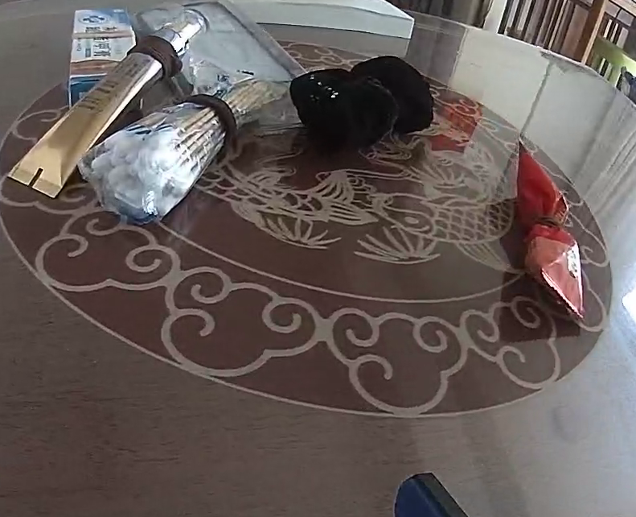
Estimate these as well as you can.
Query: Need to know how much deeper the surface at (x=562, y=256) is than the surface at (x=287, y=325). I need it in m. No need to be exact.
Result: 0.04 m
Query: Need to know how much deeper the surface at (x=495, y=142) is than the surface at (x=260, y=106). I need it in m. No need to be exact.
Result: 0.09 m
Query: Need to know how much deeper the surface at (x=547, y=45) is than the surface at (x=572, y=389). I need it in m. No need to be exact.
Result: 1.91 m
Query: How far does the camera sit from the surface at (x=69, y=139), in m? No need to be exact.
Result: 0.21 m
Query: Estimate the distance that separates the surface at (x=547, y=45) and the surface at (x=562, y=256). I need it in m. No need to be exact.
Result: 2.41 m
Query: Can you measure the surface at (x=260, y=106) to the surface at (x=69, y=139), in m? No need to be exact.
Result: 0.10 m
